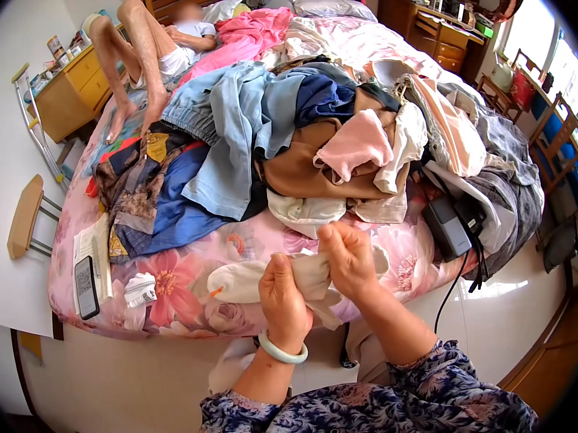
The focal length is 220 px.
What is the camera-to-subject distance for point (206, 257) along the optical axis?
40.1 centimetres

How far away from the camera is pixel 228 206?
0.44m

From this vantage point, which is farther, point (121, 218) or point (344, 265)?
point (121, 218)

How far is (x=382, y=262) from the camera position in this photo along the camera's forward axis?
366 millimetres

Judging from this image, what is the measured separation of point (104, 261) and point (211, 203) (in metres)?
0.31

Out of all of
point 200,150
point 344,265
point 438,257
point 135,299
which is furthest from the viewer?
point 200,150

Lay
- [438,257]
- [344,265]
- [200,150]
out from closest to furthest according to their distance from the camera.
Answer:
[344,265] < [438,257] < [200,150]

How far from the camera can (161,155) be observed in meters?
0.43

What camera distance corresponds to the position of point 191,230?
0.42m

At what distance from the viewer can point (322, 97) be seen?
369mm

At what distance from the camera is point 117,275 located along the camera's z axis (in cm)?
38.6

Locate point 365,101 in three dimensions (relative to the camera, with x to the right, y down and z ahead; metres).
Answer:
(0.152, -0.222, 0.371)

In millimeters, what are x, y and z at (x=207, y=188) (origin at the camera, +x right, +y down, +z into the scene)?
(-162, -56, 418)

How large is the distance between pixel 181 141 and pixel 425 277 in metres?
0.59

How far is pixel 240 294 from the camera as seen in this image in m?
0.35

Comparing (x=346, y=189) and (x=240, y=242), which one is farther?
(x=240, y=242)

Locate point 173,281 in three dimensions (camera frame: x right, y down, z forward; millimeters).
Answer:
(-220, 128, 375)

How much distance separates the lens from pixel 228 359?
0.37 m

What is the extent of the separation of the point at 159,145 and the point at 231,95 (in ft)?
0.71

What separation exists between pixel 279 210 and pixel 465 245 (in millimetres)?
389

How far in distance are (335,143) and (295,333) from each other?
30.6cm

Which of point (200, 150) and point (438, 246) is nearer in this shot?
point (438, 246)

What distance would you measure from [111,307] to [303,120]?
587 mm
